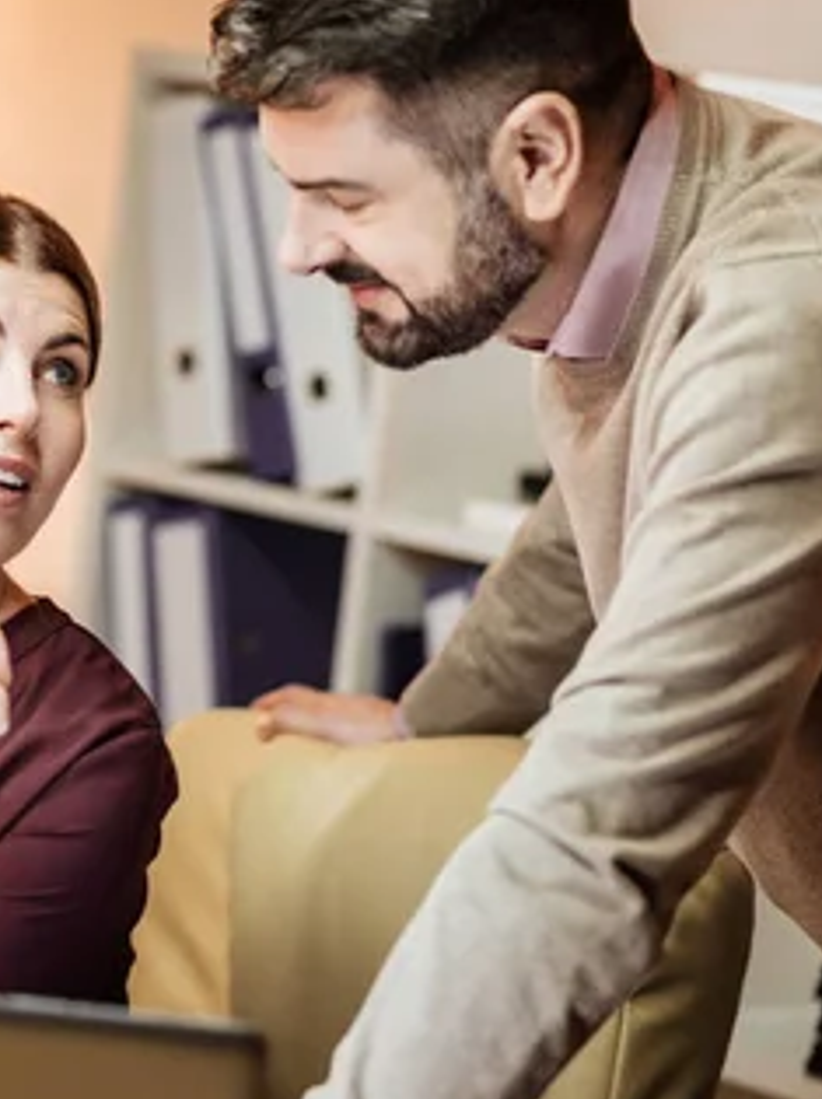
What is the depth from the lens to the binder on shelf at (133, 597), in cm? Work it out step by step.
Edge pixels: (140, 499), (145, 692)
Physical size across the view ≈ 20.9 cm
Apparent size = sqrt((145 - 140)^2 + (692 - 499)^2) = 193 px
Focal length ≈ 3300 px
Depth = focal length * physical size / apparent size = 3300 * 20.9 / 193 = 357.4 cm
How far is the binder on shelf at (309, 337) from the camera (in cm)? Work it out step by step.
Edge pixels: (260, 139), (307, 490)
Physical size across the view ≈ 36.0 cm
Apparent size = sqrt((307 - 260)^2 + (490 - 139)^2) = 354 px
Depth = focal length * physical size / apparent size = 3300 * 36.0 / 354 = 335.6 cm
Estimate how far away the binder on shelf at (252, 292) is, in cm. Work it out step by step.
Edge pixels: (221, 102), (268, 480)
Physical size across the view ≈ 39.4 cm
Apparent size = sqrt((268 - 221)^2 + (480 - 102)^2) = 381 px
Depth = focal length * physical size / apparent size = 3300 * 39.4 / 381 = 341.3 cm
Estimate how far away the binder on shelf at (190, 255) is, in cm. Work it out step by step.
Edge pixels: (167, 95), (202, 465)
Physical size across the view ≈ 39.2 cm
Apparent size = sqrt((202 - 167)^2 + (465 - 95)^2) = 372 px
Depth = focal length * physical size / apparent size = 3300 * 39.2 / 372 = 347.7 cm
